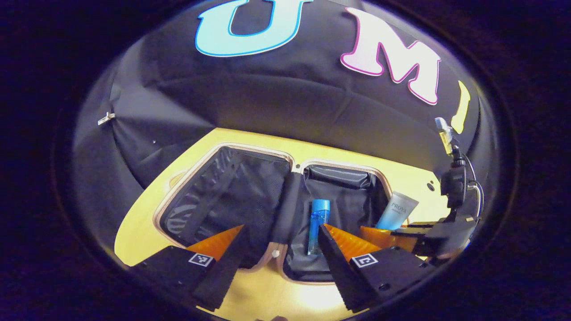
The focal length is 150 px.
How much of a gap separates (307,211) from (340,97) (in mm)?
338

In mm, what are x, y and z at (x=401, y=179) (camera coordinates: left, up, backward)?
(-437, -69, -431)

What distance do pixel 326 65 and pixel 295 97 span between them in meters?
0.139

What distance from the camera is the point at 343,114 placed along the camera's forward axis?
1.260 feet

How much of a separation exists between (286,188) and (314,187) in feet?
0.345

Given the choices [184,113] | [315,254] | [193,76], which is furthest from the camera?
[184,113]

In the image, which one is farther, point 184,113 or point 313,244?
point 184,113

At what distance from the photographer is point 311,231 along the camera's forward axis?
9.89 inches

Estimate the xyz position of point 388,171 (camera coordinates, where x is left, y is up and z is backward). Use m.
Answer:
(-0.387, -0.034, -0.460)

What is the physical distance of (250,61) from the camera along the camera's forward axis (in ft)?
0.871

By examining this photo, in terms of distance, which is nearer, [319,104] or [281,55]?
[281,55]

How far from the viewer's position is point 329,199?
33.5 centimetres

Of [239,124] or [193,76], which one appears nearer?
[193,76]

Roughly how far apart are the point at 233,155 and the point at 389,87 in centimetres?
47.6

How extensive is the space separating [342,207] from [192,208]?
1.101ft

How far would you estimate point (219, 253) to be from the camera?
7.6cm

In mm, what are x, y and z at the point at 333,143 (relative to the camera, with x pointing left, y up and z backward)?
(-168, 86, -514)

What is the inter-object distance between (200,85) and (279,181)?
1.435 ft

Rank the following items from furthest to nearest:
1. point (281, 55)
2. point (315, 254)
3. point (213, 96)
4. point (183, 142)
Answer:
point (183, 142), point (213, 96), point (281, 55), point (315, 254)

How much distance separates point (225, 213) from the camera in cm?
24.7

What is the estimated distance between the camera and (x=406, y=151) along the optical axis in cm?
44.0

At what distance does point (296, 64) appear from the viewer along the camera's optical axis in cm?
27.2

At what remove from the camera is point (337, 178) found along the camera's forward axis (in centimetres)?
35.5
